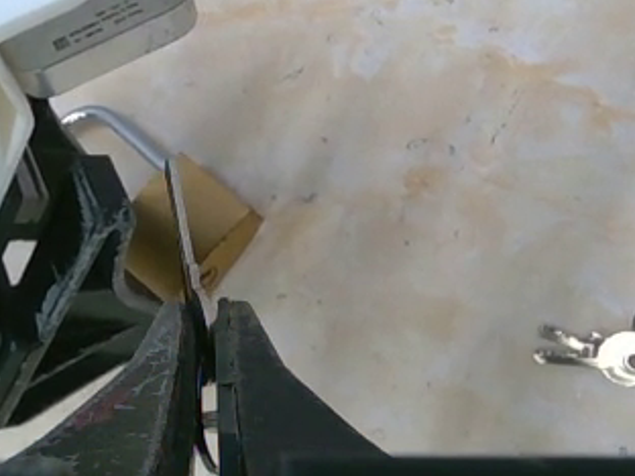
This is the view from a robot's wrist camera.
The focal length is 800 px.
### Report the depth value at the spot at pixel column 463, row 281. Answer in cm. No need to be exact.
26cm

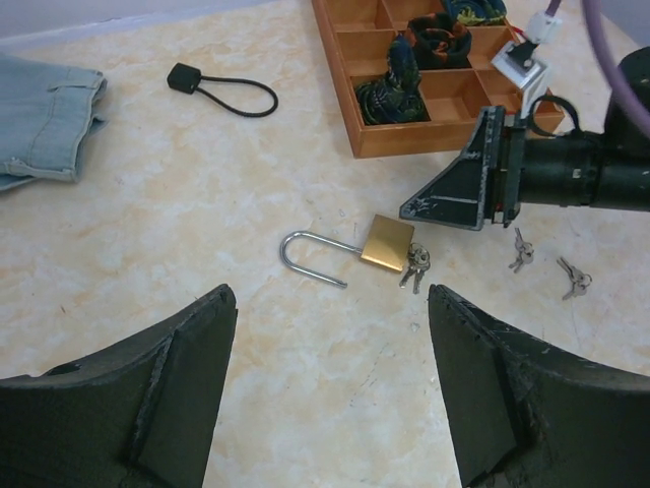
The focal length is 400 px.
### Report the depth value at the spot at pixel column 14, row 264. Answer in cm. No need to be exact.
38cm

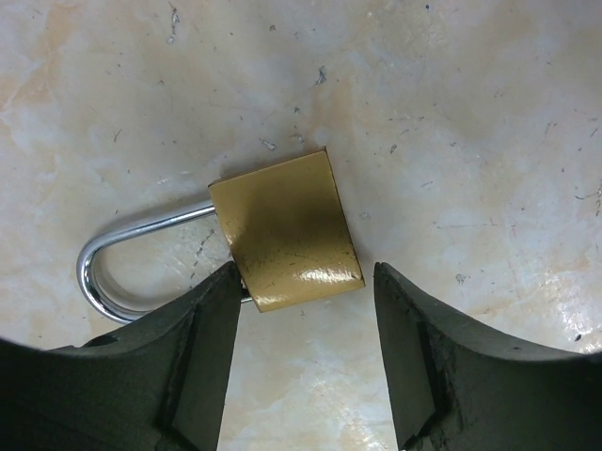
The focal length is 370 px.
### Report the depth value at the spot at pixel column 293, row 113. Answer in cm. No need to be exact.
13cm

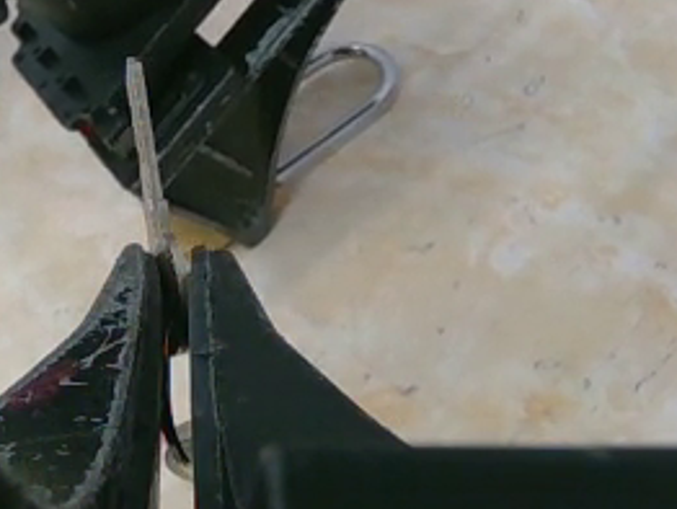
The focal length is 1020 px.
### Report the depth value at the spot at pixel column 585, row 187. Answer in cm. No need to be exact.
36cm

